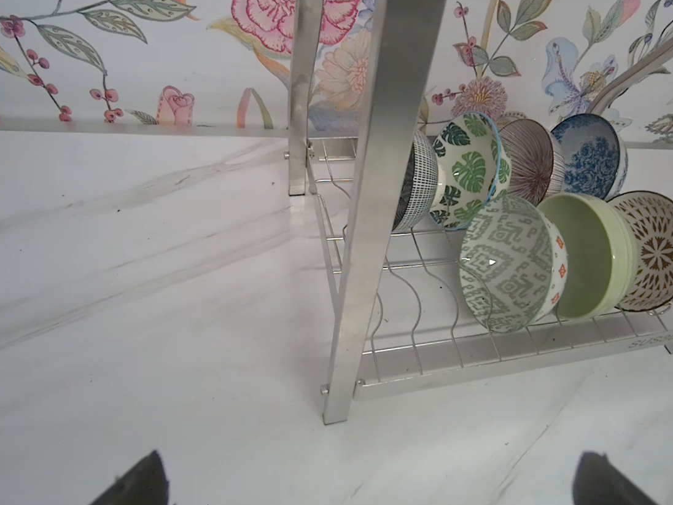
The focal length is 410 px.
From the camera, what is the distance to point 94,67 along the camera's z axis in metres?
0.553

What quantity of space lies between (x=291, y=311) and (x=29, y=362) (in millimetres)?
224

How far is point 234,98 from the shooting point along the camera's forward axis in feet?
1.955

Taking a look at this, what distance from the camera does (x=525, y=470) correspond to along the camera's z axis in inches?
13.68

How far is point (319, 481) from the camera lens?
33.6 cm

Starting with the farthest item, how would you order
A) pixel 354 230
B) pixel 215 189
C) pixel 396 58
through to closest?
pixel 215 189, pixel 354 230, pixel 396 58

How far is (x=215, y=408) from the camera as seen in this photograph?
36.5 cm

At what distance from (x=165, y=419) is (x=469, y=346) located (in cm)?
28.5

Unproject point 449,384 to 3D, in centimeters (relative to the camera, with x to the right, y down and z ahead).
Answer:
(10.8, 11.6, 38.4)

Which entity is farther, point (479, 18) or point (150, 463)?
point (479, 18)

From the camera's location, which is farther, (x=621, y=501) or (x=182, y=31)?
(x=182, y=31)

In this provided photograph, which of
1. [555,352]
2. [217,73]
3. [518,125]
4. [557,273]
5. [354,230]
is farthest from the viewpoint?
[217,73]

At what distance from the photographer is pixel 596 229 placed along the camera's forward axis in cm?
34.0

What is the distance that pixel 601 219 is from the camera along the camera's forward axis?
0.337 meters

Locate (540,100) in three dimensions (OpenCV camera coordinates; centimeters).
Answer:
(33.6, -23.3, 64.5)

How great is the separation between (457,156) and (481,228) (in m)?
0.100

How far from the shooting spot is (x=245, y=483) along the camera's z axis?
1.091 feet

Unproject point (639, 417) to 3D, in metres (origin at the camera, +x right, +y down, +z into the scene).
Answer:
(0.297, 0.150, 0.380)

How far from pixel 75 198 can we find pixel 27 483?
28.1 cm

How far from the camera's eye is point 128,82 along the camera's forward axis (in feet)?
1.869

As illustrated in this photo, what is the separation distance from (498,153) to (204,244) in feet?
1.057

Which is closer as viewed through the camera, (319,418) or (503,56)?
(319,418)

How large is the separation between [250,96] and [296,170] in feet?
0.550
